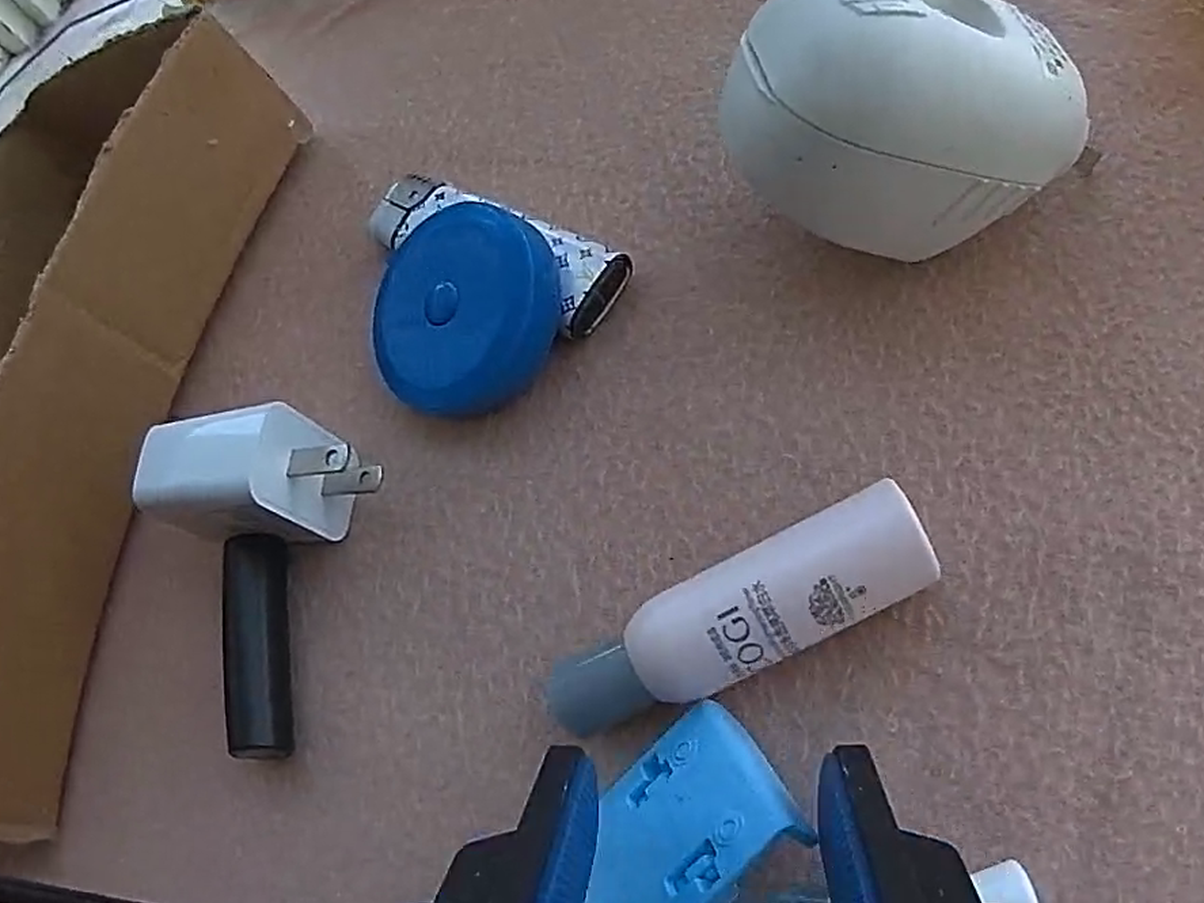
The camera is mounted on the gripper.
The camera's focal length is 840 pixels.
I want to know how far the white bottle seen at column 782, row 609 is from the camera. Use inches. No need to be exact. 5 in
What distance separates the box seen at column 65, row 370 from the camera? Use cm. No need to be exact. 17 cm
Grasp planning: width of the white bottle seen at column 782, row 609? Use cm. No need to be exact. 2 cm
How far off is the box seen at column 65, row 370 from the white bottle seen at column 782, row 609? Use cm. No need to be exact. 19 cm
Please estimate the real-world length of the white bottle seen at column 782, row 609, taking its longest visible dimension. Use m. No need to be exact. 0.07 m
